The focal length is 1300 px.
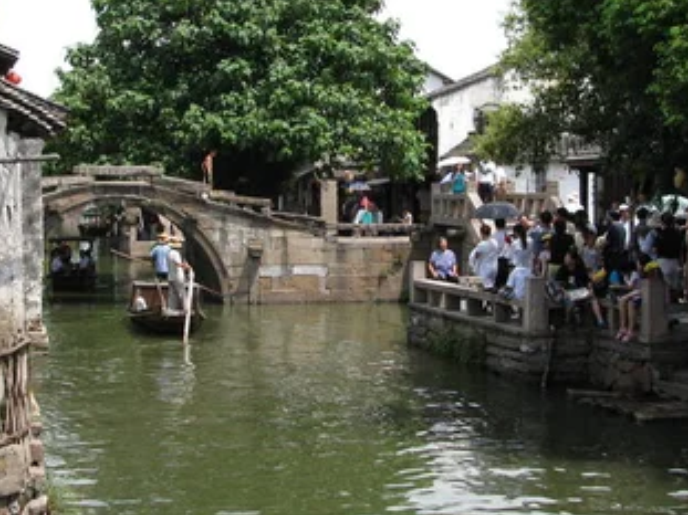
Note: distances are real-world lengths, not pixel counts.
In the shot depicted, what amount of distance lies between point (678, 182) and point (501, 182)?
1519 centimetres

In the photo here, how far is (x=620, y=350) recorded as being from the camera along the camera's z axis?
16850 millimetres

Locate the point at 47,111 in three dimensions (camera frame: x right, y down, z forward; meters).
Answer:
(-3.33, -1.64, 14.47)

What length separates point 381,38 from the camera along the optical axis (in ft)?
110

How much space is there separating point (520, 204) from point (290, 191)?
16.7 meters

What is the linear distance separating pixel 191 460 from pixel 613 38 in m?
7.20

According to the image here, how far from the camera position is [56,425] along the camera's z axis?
15446 millimetres

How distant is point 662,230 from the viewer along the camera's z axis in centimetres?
1740

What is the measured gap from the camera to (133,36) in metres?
32.9

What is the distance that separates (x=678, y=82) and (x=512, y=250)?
20.0ft

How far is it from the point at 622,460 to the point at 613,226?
5282 mm

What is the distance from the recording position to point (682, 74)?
14188 millimetres

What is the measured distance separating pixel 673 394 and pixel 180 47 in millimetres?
19390

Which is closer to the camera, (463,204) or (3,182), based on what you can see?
(3,182)

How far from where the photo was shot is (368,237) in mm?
33336

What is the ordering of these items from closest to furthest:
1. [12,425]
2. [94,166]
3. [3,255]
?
[12,425] → [3,255] → [94,166]

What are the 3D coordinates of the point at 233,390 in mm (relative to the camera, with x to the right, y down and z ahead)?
(-1584, 1895, 18637)

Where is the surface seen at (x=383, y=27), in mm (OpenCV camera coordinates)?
(1041, -6017, 33789)

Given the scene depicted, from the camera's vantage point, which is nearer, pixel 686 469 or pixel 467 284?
pixel 686 469

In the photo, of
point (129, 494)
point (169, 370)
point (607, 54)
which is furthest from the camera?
point (169, 370)

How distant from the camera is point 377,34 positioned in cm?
3342

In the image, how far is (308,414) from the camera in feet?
53.8

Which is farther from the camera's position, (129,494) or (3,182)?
(3,182)
